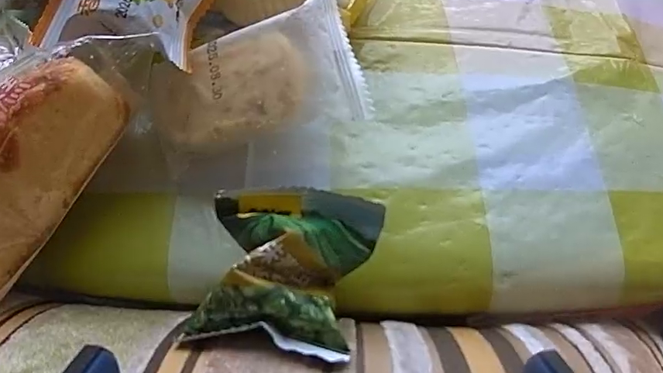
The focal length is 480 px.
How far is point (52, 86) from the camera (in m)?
0.129
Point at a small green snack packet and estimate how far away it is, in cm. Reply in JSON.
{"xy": [307, 238], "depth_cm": 13.2}
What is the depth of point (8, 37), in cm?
18.6
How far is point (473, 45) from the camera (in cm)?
20.1
